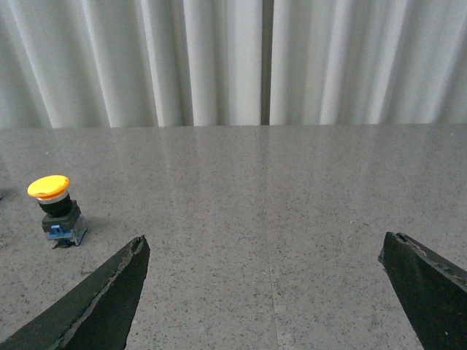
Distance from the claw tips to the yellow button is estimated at 11.0 in.
